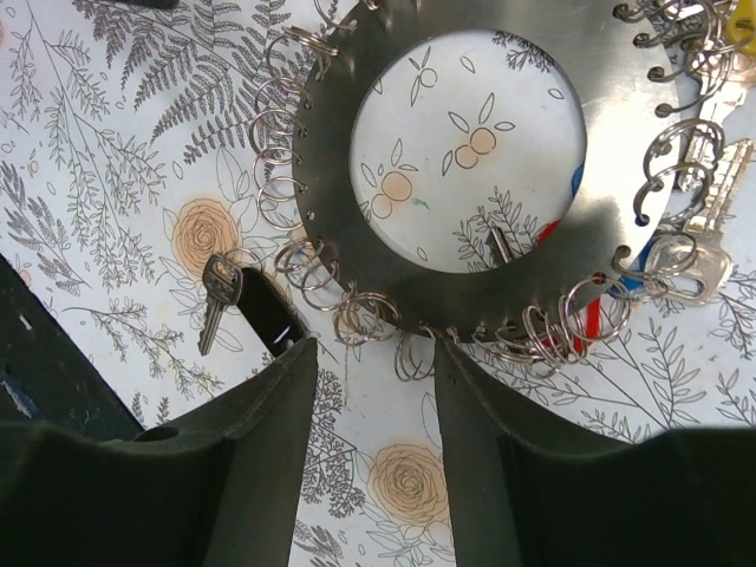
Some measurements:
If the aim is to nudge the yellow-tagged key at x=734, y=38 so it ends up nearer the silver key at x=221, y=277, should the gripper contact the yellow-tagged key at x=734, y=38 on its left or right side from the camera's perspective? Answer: Right.
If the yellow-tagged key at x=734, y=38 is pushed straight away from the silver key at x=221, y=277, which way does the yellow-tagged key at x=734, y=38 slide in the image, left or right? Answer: Right.
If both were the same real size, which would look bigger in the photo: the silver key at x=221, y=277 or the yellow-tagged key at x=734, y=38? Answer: The yellow-tagged key.
